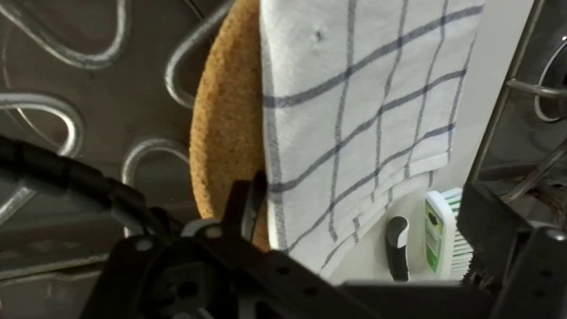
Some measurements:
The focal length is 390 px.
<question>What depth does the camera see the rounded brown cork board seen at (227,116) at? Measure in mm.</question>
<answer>The rounded brown cork board seen at (227,116) sits about 147mm away.</answer>
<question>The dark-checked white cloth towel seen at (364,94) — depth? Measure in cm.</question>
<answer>17.6cm, roughly.</answer>
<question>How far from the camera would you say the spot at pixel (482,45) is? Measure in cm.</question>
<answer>Looks like 27.8cm.</answer>
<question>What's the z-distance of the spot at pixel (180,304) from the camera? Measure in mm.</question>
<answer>Around 114mm.</answer>
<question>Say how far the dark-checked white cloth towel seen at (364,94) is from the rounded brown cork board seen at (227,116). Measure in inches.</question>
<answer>Around 2.6in.</answer>
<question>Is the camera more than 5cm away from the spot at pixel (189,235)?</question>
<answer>yes</answer>
